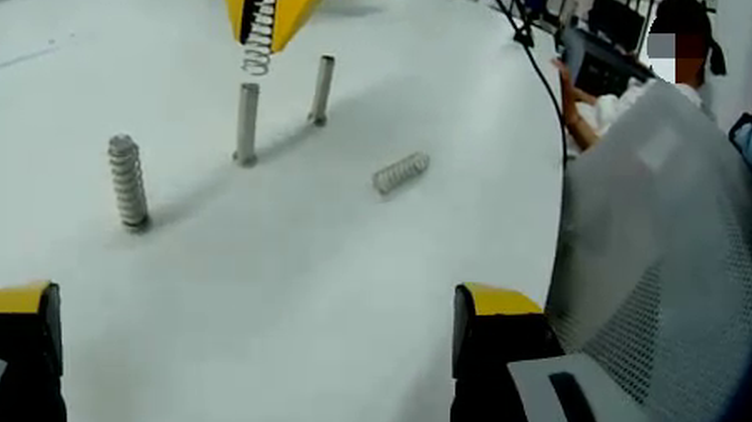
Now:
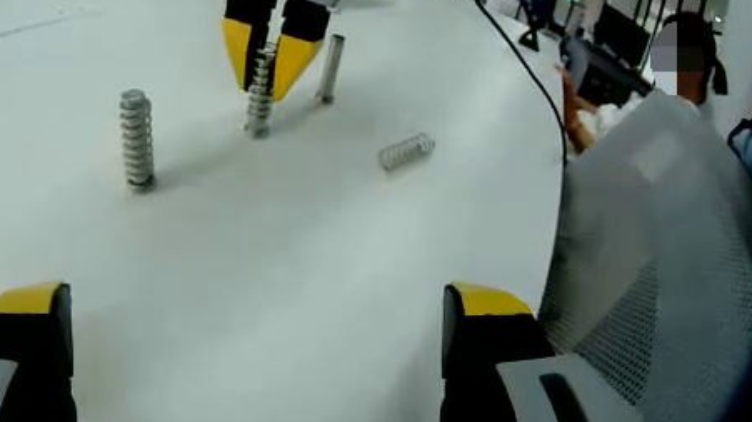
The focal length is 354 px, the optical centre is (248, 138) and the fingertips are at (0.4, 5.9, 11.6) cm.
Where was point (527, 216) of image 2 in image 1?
[529, 223]
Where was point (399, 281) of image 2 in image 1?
[399, 299]
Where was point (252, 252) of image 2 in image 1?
[247, 287]
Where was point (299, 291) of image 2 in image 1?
[295, 320]
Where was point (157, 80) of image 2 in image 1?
[149, 113]
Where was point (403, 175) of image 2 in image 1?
[399, 196]
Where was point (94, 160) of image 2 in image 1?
[88, 201]
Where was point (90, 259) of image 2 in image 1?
[86, 293]
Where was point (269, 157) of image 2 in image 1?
[261, 187]
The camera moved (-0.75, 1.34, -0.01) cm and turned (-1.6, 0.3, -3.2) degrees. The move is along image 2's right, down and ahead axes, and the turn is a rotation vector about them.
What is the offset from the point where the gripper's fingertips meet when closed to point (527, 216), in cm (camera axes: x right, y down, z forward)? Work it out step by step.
Same point in image 1: (529, 223)
Lens distortion: too large to triangulate
Depth ≈ 20.6 cm
Right of the camera ≈ 21.6 cm
Down from the camera ≈ 6.0 cm
From the fingertips = (right, down, depth) - fingertips = (21.6, 6.0, 20.6) - (0.4, 5.9, 11.6) = (21.2, 0.1, 9.0) cm
Would closing now pinch that exact spot? no
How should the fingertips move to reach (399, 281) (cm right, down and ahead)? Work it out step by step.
Same point in image 1: (399, 299)
Lens distortion: too large to triangulate
Depth ≈ 16.1 cm
Right of the camera ≈ 7.8 cm
Down from the camera ≈ 7.4 cm
From the fingertips = (right, down, depth) - fingertips = (7.8, 7.4, 16.1) - (0.4, 5.9, 11.6) = (7.4, 1.5, 4.5) cm
Would closing now pinch that exact spot? no
